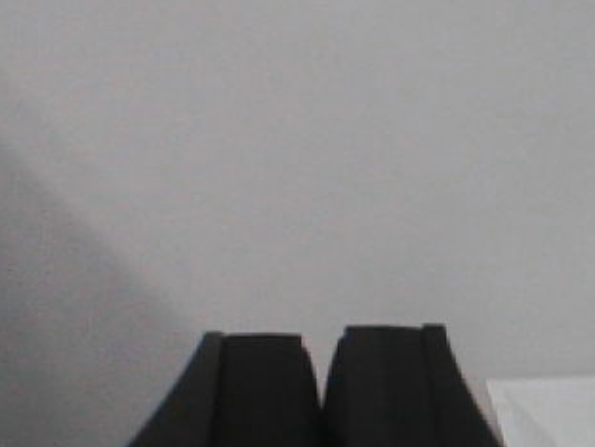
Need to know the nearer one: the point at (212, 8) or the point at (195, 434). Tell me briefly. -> The point at (195, 434), I think.
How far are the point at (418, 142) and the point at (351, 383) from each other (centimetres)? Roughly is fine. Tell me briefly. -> 62 cm or so.
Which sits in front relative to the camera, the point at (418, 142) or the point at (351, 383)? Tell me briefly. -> The nearer one is the point at (351, 383).
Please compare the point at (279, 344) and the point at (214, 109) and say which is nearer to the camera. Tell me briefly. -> The point at (279, 344) is the nearer one.
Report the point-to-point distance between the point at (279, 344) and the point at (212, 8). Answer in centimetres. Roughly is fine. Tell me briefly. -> My estimate is 60 cm.
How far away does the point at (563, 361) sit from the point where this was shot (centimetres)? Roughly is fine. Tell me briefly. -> The point at (563, 361) sits about 77 cm away.
